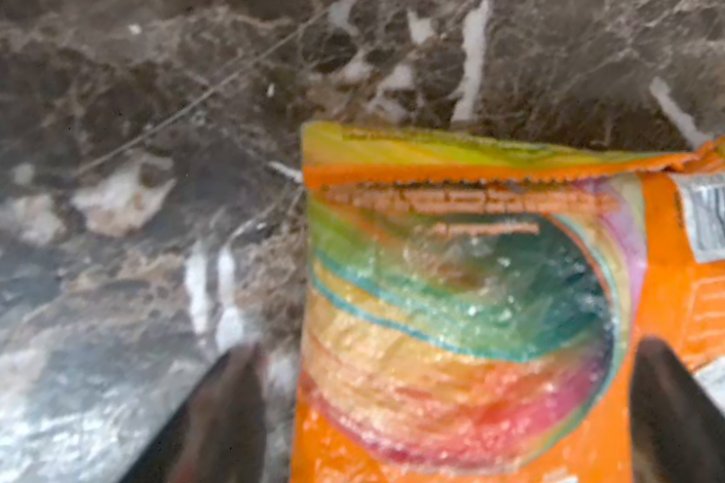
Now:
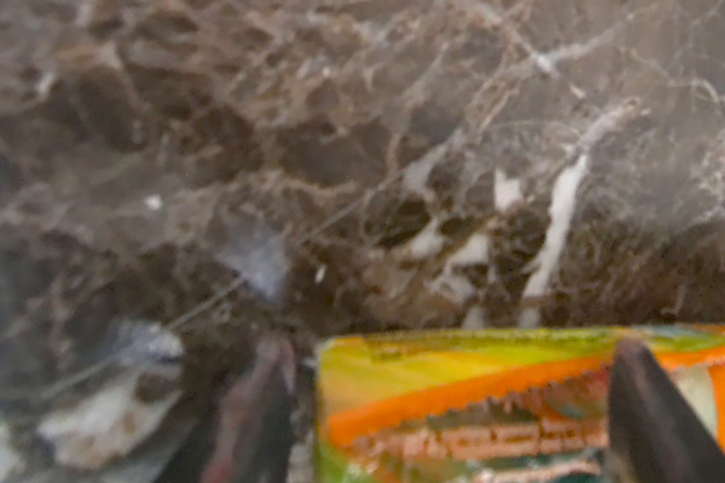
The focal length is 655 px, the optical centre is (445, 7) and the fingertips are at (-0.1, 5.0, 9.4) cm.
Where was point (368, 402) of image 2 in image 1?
[342, 165]
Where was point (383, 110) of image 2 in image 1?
out of view
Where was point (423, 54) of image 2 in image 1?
out of view
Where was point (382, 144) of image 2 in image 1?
out of view
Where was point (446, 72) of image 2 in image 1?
out of view
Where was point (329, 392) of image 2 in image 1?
[311, 154]
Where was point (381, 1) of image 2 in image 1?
out of view
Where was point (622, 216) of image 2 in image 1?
[533, 54]
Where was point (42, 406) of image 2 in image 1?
[72, 183]
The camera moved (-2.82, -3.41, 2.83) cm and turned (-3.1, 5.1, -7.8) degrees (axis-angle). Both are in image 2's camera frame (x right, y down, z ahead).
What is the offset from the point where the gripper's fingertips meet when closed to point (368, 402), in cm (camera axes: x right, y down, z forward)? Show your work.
Same point in image 1: (342, 165)
Lens distortion: small
Corrected for the turn = (342, 165) rotated by (3.1, -5.1, 7.8) degrees = (264, 111)
Parallax in y = 111 - 402 = -291 px
Pixels from centre = 111 - 7 = 104 px
Depth = (focal length * move down - pixels from centre * move ahead) / parallax = (655 * (-3.41) - 104 * 2.83) / (-291) = (-2233.55 - 294.32) / (-291) = -2527.87 / (-291) = 8.7 cm
Right of the camera: about -1.0 cm
Down from the camera: about 4.9 cm
From the fingertips = (right, down, depth) - fingertips = (-1.0, 4.9, 8.7) - (-0.1, 5.0, 9.4) = (-0.9, -0.1, -0.7) cm
Between the fingers? yes
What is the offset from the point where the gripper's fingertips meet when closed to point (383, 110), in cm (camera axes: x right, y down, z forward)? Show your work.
Same point in image 1: out of view, so can't triangulate
Depth: about 9.6 cm
Right of the camera = (x - centre x) * depth / focal length = (383 - 445) * 9.6 / 655 = -0.9 cm
Down from the camera = (y - centre y) * depth / focal length = (110 - 7) * 9.6 / 655 = 1.5 cm
From the fingertips = (right, down, depth) - fingertips = (-0.9, 1.5, 9.6) - (-0.1, 5.0, 9.4) = (-0.8, -3.5, 0.2) cm
Between the fingers? no
